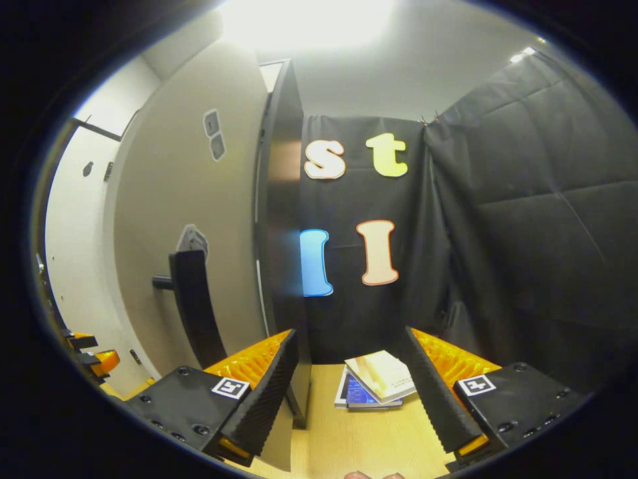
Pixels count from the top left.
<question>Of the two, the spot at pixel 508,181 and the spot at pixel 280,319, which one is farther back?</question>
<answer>spot at pixel 508,181</answer>
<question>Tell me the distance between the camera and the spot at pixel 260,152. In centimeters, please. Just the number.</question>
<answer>30.7</answer>
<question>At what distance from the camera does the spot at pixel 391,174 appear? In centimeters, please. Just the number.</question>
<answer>90.1</answer>
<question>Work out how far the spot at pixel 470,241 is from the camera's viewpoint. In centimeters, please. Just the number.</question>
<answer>64.6</answer>
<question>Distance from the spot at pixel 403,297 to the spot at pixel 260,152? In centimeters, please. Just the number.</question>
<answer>83.7</answer>
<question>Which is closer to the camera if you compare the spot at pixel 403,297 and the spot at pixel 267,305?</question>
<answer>spot at pixel 267,305</answer>
